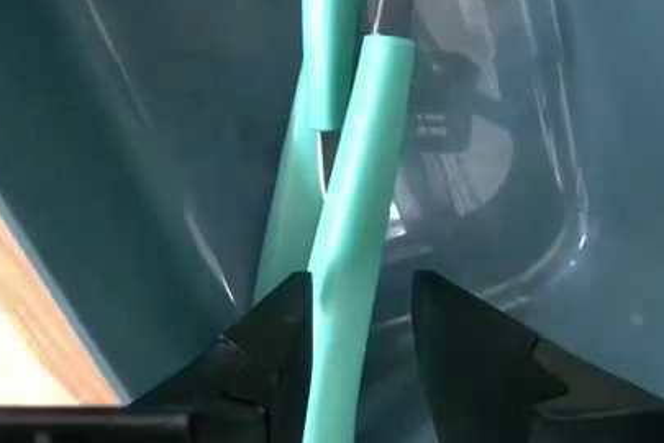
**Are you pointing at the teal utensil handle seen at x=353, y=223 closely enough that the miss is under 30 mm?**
yes

